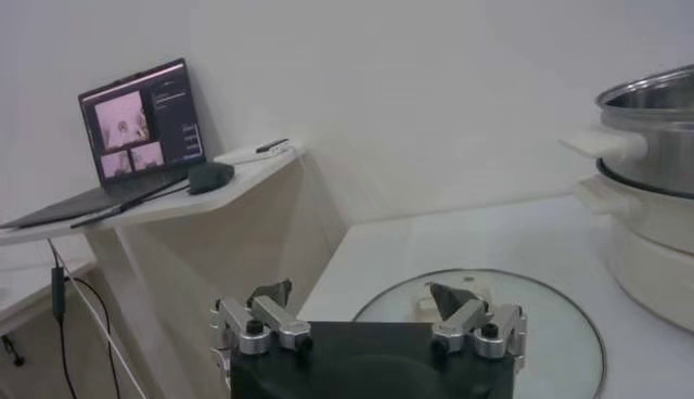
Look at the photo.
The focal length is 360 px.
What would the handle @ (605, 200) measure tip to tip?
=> Around 7.3 cm
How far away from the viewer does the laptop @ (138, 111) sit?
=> Around 85.7 cm
